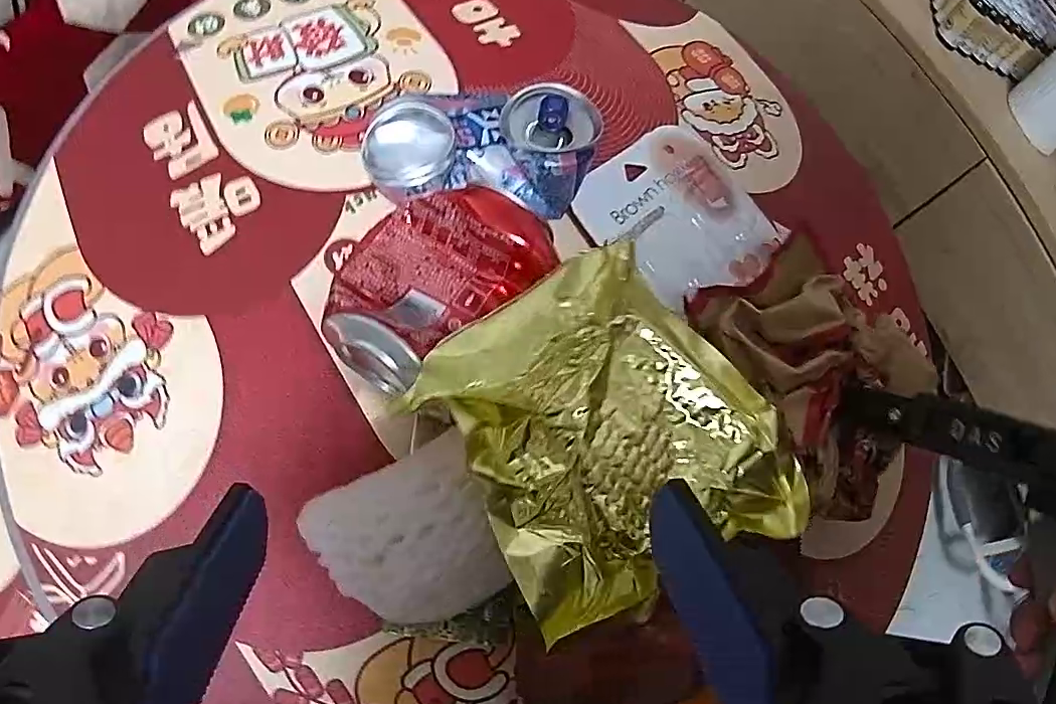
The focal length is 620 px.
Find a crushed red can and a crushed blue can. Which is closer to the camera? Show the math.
Crushed red can: pixel (450, 256), depth ≈ 27.2 cm
Crushed blue can: pixel (528, 147), depth ≈ 31.1 cm
Compare the depths: 27.2 < 31.1
Closer: crushed red can
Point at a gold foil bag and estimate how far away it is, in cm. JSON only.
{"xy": [584, 397], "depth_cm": 18.5}
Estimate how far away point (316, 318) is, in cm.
28.8
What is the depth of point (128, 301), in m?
0.275
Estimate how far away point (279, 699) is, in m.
0.225
